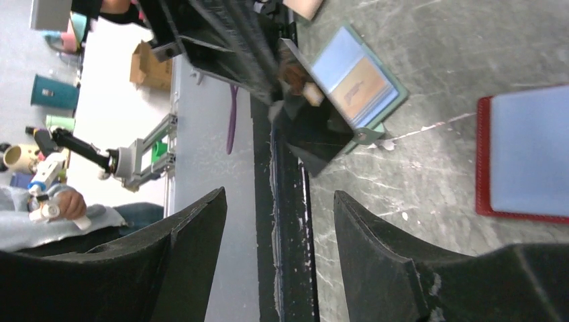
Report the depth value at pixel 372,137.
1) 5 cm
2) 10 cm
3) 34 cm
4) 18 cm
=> 3) 34 cm
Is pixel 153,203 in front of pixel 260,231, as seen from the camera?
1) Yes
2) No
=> 2) No
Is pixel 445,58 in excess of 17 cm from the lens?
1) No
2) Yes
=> 2) Yes
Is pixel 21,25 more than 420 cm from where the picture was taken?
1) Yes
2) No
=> 2) No
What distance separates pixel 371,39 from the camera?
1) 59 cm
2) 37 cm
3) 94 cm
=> 2) 37 cm
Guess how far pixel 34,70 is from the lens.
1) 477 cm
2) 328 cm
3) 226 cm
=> 3) 226 cm
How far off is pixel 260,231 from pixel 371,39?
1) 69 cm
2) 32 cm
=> 2) 32 cm
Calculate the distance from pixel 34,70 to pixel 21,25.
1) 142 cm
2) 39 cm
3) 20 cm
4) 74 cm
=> 2) 39 cm
